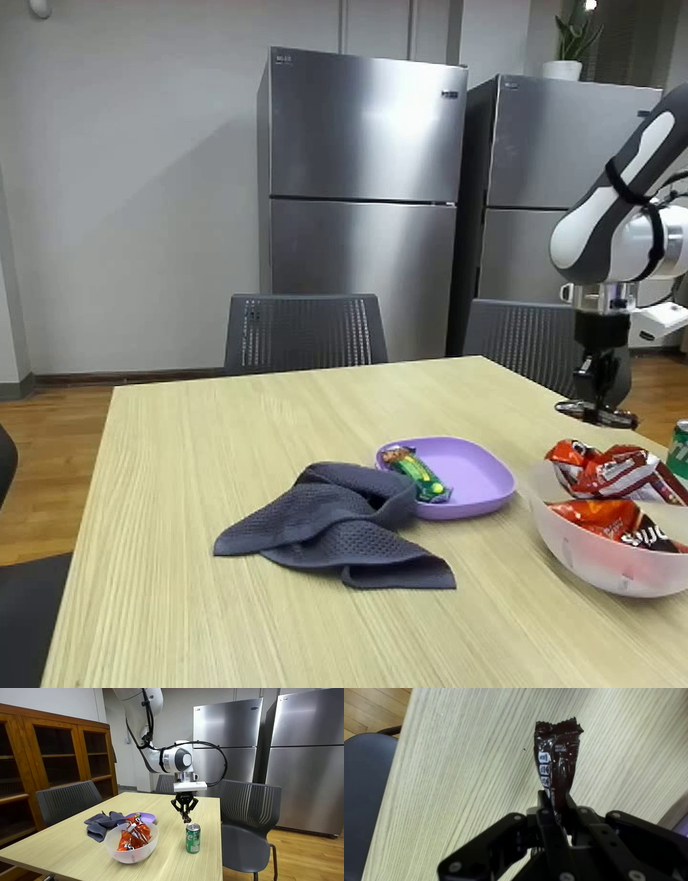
Prompt: Which is the more faraway one, the pale wood-grain table at 464,755 or the dark-brown glossy-wrapped snack bar at 559,760?
Response: The pale wood-grain table

Prompt: Could you estimate how far the spot at pixel 412,750 is from the camera (centimetres)?
Response: 24 centimetres

Prompt: Depth check: which is nearer the camera, the spot at pixel 347,808 or the spot at pixel 628,856?
Response: The spot at pixel 628,856

Prompt: Figure out whether the spot at pixel 452,730 or the spot at pixel 628,868 is nearer the camera.
Response: The spot at pixel 628,868

Prompt: Say the depth of the spot at pixel 519,712. Measure in centimetres.
Response: 22 centimetres

Prompt: Any idea how far the spot at pixel 452,730 is from the pale wood-grain table at 464,755 (centimetres)?
Response: 3 centimetres

Prompt: Need depth of the spot at pixel 455,806 from the camera. Measure in centimetres.
Response: 26 centimetres

